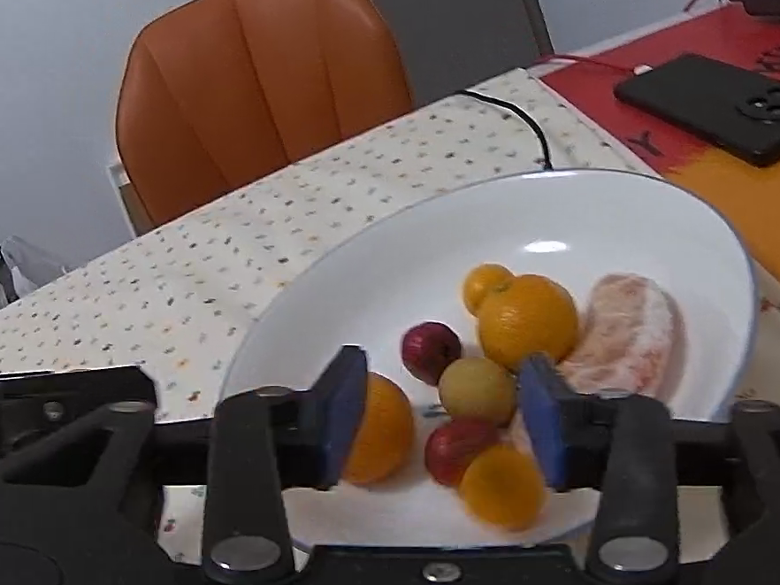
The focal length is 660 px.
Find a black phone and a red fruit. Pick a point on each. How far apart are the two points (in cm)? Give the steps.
Black phone: pixel (733, 109), depth ≈ 36.9 cm
Red fruit: pixel (456, 450), depth ≈ 20.6 cm
Offset across the image ≈ 22.0 cm
Depth offset = 36.9 - 20.6 = 16.3 cm
Distance = √(offset across the image² + depth offset²) = √(22.0² + 16.3²) = 27.4 cm
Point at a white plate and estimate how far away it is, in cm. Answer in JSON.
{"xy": [609, 197], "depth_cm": 28.6}
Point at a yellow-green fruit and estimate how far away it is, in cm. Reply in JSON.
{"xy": [477, 389], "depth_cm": 22.3}
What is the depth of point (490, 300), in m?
0.244
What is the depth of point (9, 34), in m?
1.618
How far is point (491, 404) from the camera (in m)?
0.221
